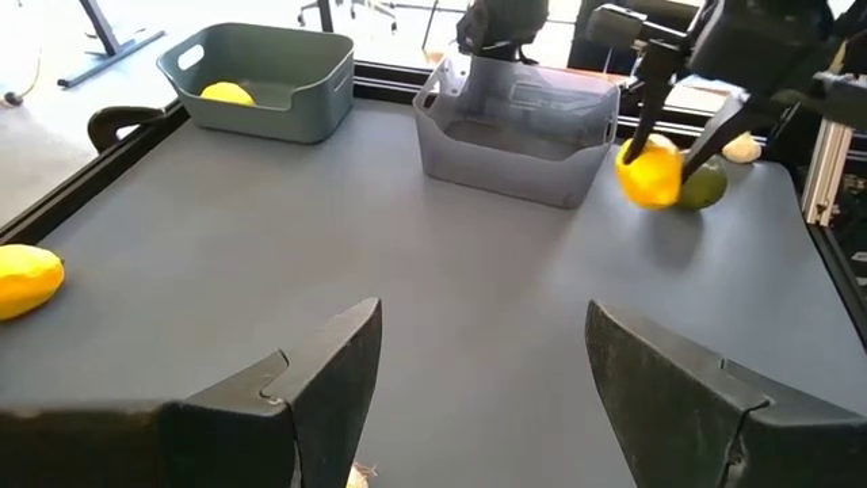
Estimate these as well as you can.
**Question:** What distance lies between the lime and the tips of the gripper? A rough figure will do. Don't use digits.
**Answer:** forty-one centimetres

